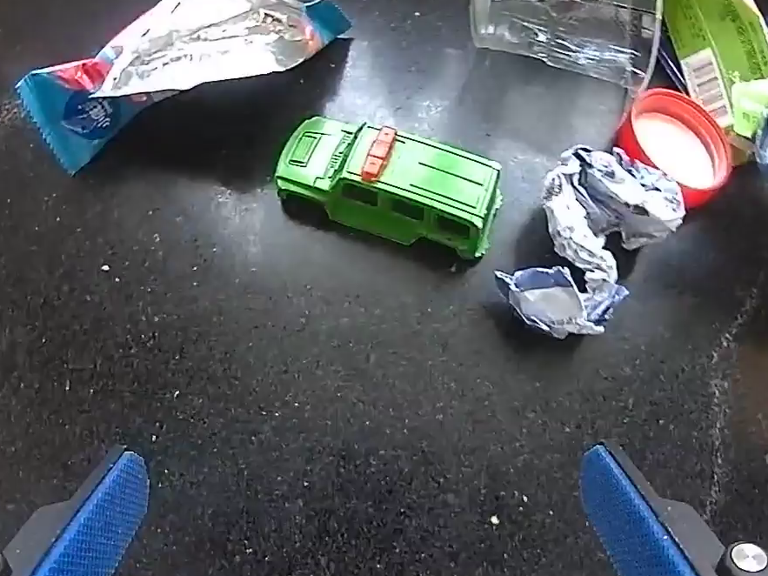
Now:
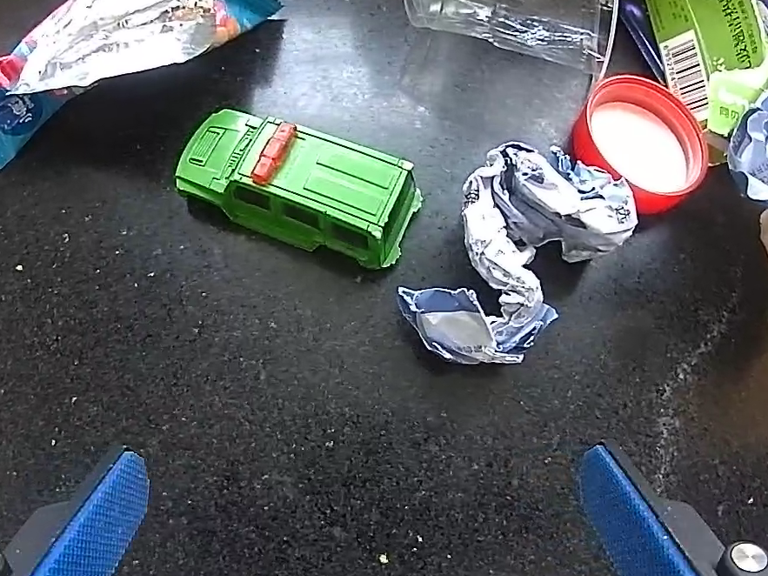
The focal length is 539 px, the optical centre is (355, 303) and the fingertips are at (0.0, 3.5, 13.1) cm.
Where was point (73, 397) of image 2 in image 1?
[175, 391]
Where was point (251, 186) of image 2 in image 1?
[360, 183]
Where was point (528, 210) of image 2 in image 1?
[597, 203]
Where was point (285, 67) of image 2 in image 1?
[358, 81]
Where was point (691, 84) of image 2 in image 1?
[710, 95]
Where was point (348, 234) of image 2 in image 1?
[451, 225]
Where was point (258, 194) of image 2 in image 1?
[366, 190]
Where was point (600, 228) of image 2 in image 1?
[660, 216]
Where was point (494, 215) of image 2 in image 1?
[576, 206]
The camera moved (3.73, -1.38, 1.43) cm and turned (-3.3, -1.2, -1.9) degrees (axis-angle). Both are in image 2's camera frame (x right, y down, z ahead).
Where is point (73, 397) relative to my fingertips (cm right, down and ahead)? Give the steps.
Same point in image 1: (175, 391)
Lens distortion: too large to triangulate
Depth by eye ≈ 16.2 cm
Right of the camera ≈ -9.5 cm
Down from the camera ≈ 3.2 cm
From the fingertips = (right, down, depth) - fingertips = (-9.5, 3.2, 16.2) - (0.0, 3.5, 13.1) = (-9.5, -0.3, 3.1) cm
Between the fingers? no
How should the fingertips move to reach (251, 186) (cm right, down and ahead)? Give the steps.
Same point in image 1: (360, 183)
Lens distortion: small
Corrected for the turn = (360, 183) rotated by (3.3, 1.2, 1.9) degrees = (376, 150)
Parallax in x = 376 - 251 = 125 px
Pixels from centre = 376 - 355 = 21 px
Depth = (focal length * move right - pixels from centre * move ahead) / parallax = (539 * 3.73 - 21 * 1.43) / 125 = (2010.47 - 30.03) / 125 = 1980.44 / 125 = 15.8 cm
Right of the camera = (x - centre x) * depth / focal length = (251 - 355) * 15.8 / 539 = -3.0 cm
Down from the camera = (y - centre y) * depth / focal length = (186 - 303) * 15.8 / 539 = -3.4 cm
From the fingertips = (right, down, depth) - fingertips = (-3.0, -3.4, 15.8) - (0.0, 3.5, 13.1) = (-3.0, -6.9, 2.7) cm
Between the fingers? no
